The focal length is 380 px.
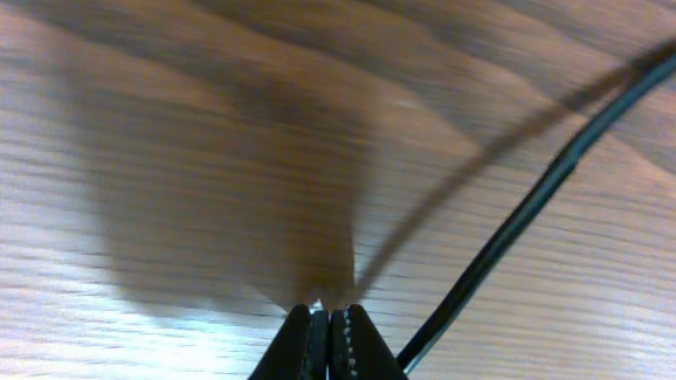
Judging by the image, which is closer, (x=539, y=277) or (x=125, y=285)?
(x=125, y=285)

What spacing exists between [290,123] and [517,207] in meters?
0.064

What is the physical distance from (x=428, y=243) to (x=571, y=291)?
54mm

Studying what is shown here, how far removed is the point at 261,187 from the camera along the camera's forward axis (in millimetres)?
87

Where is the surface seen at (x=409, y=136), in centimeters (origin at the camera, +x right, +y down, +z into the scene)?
(1.7, -1.2, 8.9)

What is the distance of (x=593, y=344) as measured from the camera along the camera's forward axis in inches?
5.10

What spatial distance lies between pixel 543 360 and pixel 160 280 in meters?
0.123

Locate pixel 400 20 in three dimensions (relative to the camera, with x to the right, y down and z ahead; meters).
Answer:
(0.013, -0.035, 0.078)

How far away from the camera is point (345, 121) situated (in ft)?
0.277

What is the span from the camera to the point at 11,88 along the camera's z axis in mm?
70

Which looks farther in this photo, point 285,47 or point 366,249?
point 366,249

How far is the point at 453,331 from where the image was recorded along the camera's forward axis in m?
0.115

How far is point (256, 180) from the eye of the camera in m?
0.086

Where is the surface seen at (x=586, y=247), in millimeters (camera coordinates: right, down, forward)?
(73, 17, 112)

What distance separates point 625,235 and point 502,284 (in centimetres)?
3.9

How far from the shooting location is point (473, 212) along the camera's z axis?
100 mm

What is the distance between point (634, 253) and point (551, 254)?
1.14 inches

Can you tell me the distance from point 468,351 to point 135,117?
11.4 centimetres

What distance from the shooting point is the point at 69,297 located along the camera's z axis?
88 millimetres

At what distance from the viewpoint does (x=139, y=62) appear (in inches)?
2.85

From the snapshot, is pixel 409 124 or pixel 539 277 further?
pixel 539 277
